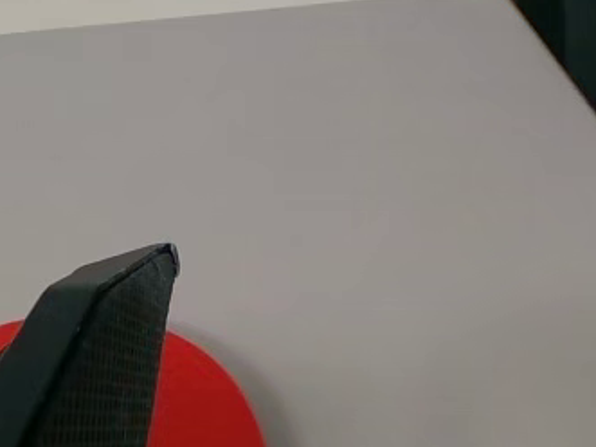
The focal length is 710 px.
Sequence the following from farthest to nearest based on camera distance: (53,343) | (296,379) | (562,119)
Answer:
(562,119) > (296,379) > (53,343)

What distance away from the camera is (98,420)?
7.4 centimetres

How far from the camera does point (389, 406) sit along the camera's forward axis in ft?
0.778

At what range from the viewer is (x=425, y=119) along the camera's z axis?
359 millimetres

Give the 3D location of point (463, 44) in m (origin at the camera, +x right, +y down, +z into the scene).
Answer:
(0.099, -0.107, 0.420)

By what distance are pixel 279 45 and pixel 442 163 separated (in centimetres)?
14.9

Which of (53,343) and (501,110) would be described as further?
(501,110)

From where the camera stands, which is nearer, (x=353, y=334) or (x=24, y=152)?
(x=353, y=334)

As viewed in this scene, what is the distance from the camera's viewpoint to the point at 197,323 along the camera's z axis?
270mm

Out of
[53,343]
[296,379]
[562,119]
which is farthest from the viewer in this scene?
[562,119]

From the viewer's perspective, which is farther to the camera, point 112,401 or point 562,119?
point 562,119

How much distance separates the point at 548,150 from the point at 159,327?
0.276m

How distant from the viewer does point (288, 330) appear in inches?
10.39

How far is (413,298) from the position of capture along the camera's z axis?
0.272 meters

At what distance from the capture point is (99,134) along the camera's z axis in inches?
14.58

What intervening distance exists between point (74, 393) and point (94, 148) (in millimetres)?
307

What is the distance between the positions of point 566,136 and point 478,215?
0.246ft

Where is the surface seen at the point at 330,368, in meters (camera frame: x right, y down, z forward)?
(0.012, 0.051, 0.251)

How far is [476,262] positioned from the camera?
0.284 meters

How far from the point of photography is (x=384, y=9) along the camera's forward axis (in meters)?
0.462

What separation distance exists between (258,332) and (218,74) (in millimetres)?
193

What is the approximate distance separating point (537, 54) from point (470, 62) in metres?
0.039

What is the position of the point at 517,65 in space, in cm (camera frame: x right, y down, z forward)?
(12.4, -8.9, 39.4)
